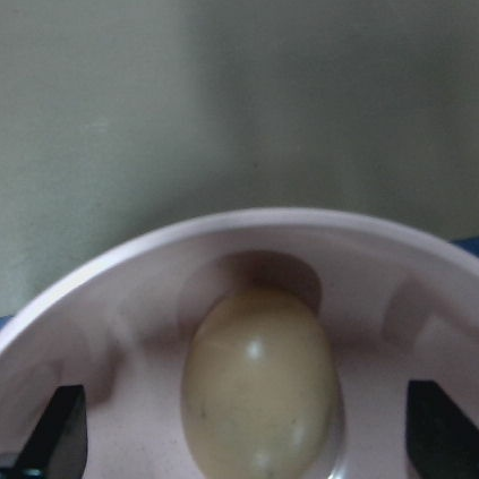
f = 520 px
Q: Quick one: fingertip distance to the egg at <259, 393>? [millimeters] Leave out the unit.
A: 26
